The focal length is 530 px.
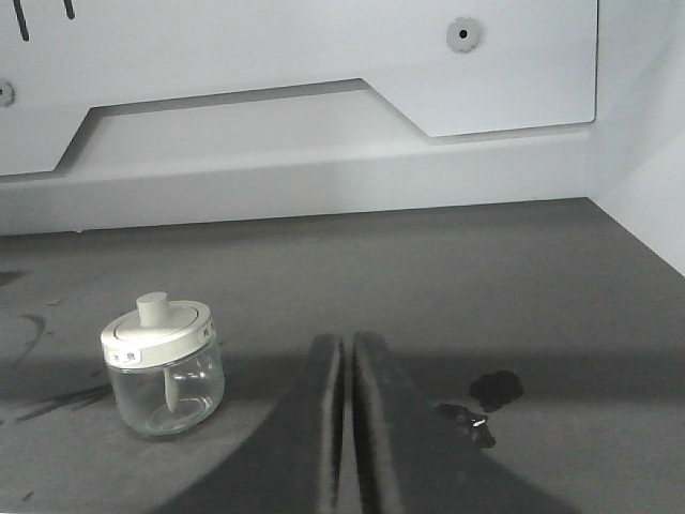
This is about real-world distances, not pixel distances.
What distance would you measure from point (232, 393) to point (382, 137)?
0.609m

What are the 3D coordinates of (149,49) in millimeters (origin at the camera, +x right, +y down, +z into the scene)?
(-340, -337, 952)

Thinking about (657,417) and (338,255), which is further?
(338,255)

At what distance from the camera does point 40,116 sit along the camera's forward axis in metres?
1.030

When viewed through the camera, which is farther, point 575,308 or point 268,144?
point 268,144

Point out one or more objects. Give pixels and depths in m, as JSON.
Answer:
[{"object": "dark stain", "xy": [482, 402], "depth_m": 0.405}]

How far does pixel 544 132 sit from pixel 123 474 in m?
0.802

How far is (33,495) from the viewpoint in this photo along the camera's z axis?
0.360 m

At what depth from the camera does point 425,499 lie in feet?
0.201

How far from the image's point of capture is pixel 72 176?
3.544 ft

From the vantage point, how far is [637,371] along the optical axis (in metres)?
0.423

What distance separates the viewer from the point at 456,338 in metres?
0.499

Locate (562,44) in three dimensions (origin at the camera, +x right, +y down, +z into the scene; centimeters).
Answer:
(34.9, -30.4, 83.6)

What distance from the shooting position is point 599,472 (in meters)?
0.325

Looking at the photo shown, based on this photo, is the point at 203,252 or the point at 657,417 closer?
the point at 657,417

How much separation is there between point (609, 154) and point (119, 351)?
2.419 feet

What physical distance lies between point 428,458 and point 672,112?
683 millimetres

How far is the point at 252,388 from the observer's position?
458 mm
